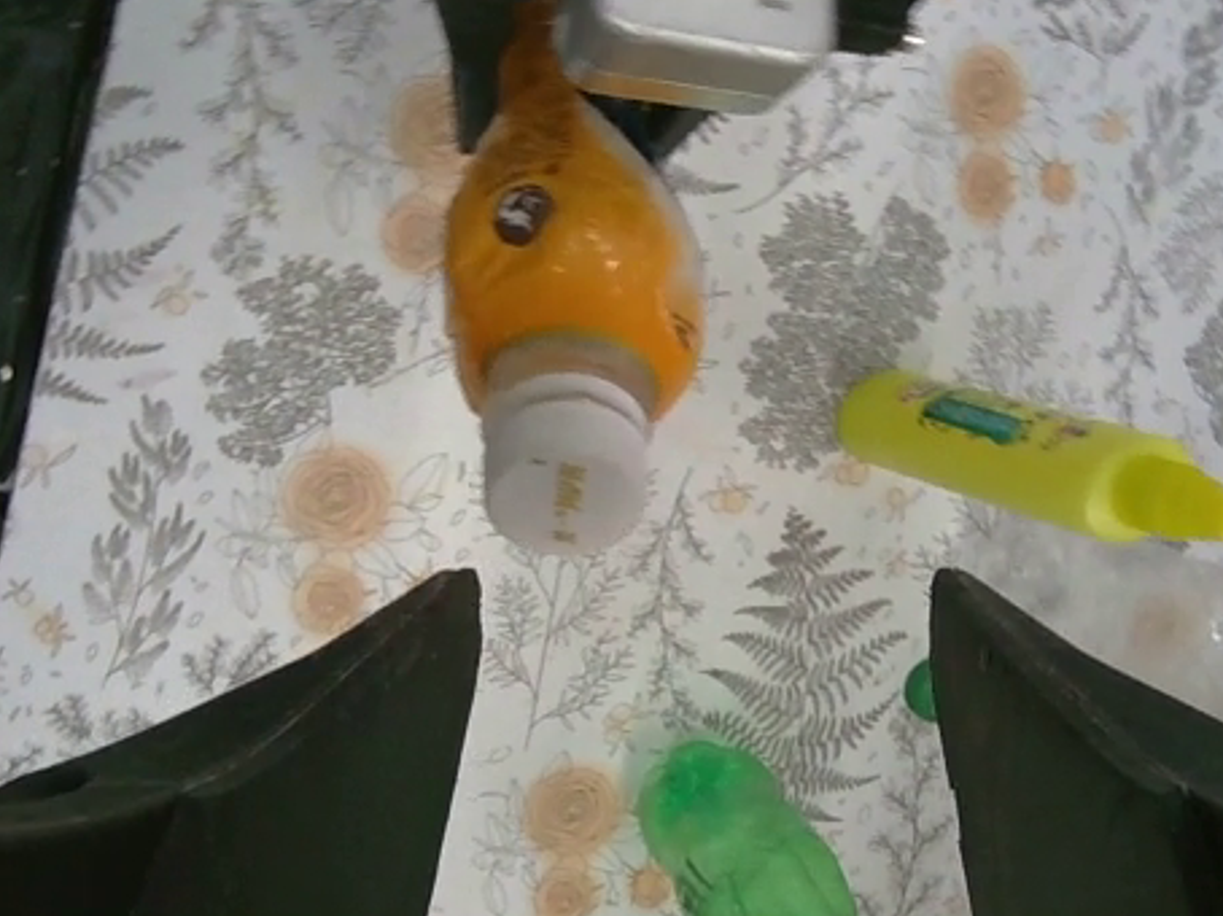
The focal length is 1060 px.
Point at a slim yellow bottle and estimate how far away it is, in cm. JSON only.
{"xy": [1105, 480], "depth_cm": 32.1}
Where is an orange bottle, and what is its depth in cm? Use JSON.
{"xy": [575, 265], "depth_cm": 20.0}
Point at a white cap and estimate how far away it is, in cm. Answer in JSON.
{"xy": [567, 435], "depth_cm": 18.3}
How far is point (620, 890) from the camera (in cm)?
47.8
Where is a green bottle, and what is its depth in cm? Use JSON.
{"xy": [771, 911], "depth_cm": 37.0}
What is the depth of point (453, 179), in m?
0.404
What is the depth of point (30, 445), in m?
0.372
